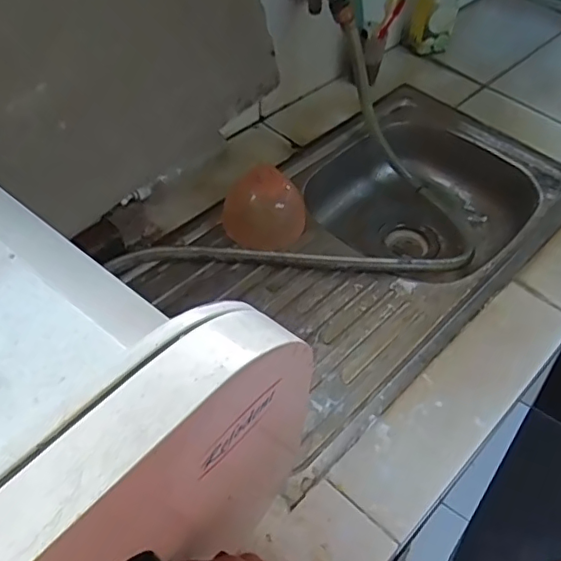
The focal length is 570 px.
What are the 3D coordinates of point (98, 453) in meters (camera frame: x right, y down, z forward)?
(-0.081, 0.078, 0.254)

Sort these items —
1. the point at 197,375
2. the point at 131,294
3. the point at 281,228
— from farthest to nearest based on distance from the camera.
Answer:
the point at 281,228, the point at 131,294, the point at 197,375

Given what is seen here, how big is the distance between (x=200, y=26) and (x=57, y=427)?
0.634m

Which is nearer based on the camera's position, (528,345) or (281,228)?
(528,345)

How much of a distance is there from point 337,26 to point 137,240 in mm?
454

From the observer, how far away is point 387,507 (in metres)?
0.583

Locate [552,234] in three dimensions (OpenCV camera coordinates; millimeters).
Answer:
(407, -68, 835)

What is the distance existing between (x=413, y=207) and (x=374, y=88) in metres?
0.259

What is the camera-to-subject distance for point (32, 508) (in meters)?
0.240

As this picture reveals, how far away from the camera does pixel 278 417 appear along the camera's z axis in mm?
645

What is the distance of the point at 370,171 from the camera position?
1032 mm

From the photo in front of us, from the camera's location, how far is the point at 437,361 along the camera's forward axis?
69.6cm

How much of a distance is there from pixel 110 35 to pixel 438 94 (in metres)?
0.626

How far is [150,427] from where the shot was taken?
262mm

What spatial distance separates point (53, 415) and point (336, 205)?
0.853m

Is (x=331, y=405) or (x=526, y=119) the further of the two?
(x=526, y=119)

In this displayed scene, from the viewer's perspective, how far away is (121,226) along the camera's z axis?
849 mm

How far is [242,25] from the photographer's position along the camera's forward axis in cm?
79.1

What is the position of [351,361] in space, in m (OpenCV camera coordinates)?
(0.090, 0.102, 0.699)

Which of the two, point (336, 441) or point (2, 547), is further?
point (336, 441)

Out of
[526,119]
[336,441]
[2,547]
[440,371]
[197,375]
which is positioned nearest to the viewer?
[2,547]

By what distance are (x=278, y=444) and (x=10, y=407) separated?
0.371 metres

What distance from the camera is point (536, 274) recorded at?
77.3cm
